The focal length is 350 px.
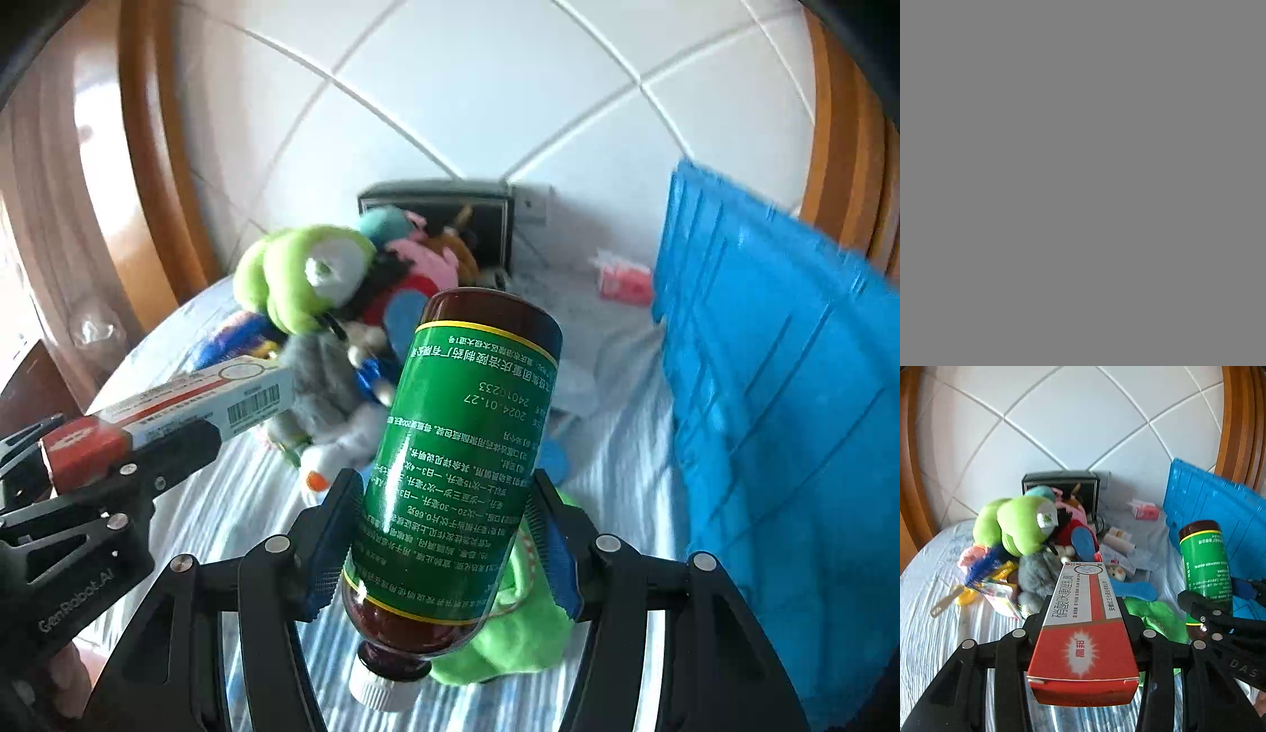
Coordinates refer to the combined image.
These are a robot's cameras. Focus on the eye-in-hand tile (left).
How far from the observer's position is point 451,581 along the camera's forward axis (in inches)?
3.44

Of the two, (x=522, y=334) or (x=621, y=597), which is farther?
(x=522, y=334)

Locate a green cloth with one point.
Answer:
(518,631)

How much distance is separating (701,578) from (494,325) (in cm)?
9.2

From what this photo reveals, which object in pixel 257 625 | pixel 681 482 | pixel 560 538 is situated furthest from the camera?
pixel 681 482

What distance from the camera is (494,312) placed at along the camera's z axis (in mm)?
102

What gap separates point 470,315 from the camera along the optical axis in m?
0.103

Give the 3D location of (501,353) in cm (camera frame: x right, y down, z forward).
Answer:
(1.6, -0.8, 9.9)

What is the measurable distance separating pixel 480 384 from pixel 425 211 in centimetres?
45.1

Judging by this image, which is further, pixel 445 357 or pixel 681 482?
pixel 681 482

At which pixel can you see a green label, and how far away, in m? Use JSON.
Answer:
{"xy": [459, 474], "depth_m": 0.093}

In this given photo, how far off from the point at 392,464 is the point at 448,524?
0.024 metres

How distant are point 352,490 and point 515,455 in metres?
0.052

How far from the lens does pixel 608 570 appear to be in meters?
0.067

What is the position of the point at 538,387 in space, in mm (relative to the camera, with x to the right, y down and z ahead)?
(28, 2, 104)

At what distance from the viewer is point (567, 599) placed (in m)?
0.070

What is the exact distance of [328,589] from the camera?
7.5 centimetres

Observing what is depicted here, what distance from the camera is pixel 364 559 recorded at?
0.093 m

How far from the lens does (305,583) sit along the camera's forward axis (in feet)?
0.213
